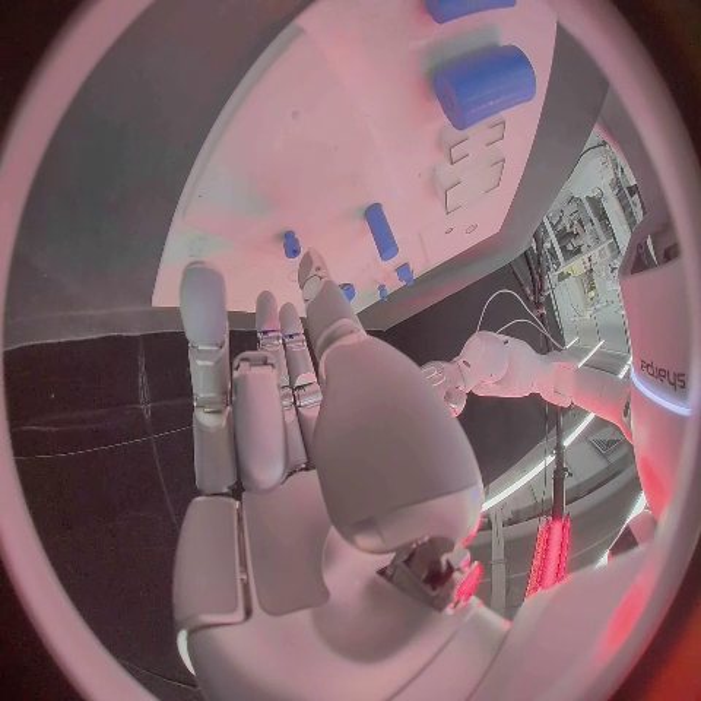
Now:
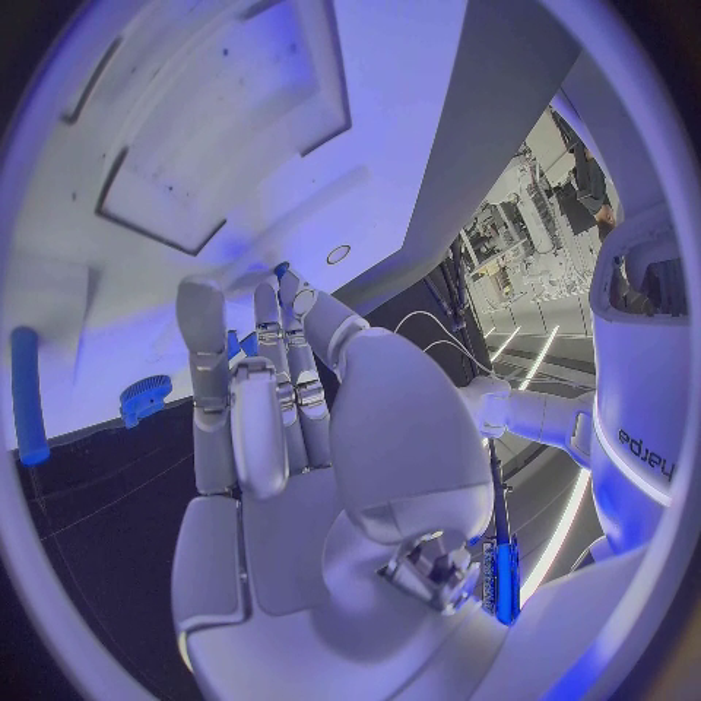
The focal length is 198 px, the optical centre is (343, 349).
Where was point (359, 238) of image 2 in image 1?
[480, 222]
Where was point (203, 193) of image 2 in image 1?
[460, 196]
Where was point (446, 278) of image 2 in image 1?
[529, 266]
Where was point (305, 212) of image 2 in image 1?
[468, 206]
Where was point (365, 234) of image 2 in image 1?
[483, 220]
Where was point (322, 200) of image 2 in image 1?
[475, 202]
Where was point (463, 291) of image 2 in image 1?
[544, 279]
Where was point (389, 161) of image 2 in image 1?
[501, 187]
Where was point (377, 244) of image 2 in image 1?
[487, 227]
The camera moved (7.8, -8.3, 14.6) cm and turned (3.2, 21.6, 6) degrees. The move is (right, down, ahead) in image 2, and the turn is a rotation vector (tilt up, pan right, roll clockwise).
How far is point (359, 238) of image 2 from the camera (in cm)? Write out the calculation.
Same point in image 1: (480, 222)
Lens distortion: too large to triangulate
Estimated depth ≈ 16.0 cm
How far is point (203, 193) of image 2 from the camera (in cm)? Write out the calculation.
Same point in image 1: (460, 196)
Lens distortion: too large to triangulate
Estimated depth ≈ 4.2 cm
